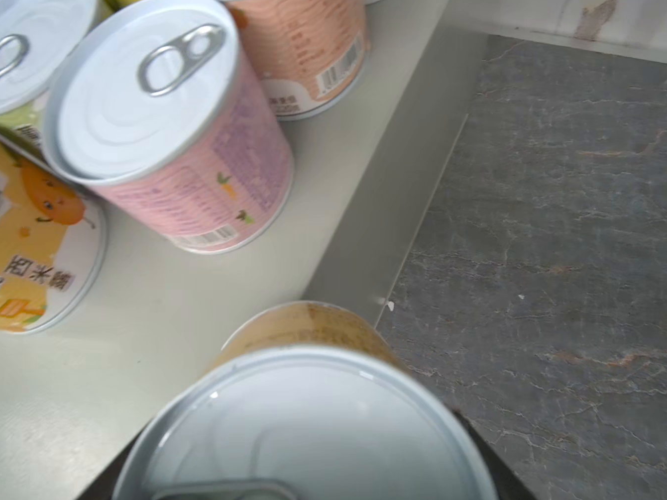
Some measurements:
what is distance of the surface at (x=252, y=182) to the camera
12.6 centimeters
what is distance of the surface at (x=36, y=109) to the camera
12.1 centimeters
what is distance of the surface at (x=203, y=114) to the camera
10.0 centimeters
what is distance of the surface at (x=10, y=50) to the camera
13.2 centimeters
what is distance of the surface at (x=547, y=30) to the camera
59.9 centimeters
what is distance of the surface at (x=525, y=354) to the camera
43.8 centimeters
